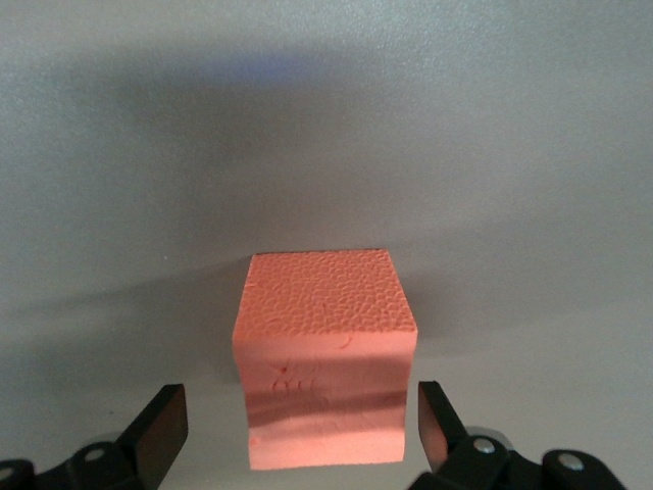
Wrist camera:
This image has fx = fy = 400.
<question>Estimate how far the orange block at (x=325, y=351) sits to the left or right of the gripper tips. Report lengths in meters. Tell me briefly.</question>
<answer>About 0.009 m right, I think.</answer>
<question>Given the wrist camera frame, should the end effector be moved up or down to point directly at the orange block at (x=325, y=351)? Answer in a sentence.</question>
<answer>Move the hand up.</answer>
